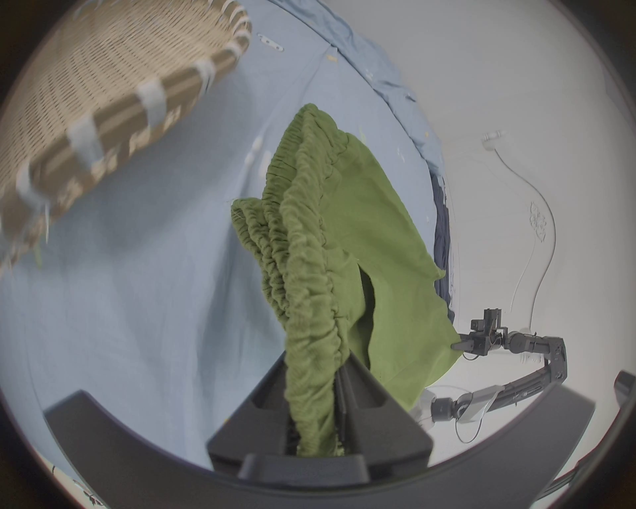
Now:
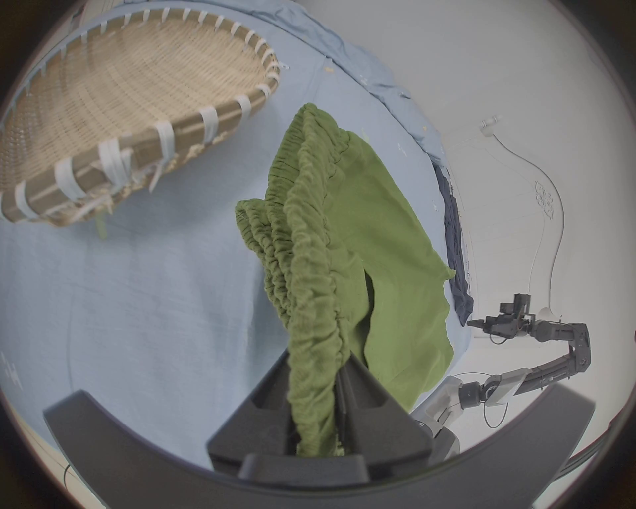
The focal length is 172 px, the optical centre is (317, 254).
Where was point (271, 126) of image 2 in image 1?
[245, 114]
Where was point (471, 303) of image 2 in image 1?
[452, 316]
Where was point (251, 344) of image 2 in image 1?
[201, 388]
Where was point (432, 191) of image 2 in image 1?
[426, 201]
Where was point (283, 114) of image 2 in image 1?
[264, 100]
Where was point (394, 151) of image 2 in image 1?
[392, 155]
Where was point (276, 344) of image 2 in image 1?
[229, 387]
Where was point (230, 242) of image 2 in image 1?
[172, 272]
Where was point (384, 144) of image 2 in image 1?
[382, 147]
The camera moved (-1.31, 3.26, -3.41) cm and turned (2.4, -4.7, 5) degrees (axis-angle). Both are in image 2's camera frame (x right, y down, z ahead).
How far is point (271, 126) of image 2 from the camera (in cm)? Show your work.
Match in image 1: (245, 114)
Lens distortion: too large to triangulate
Depth ~ 17.0 cm
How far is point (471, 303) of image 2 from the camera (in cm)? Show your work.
Match in image 1: (452, 316)
Lens distortion: too large to triangulate
Depth ~ 55.2 cm
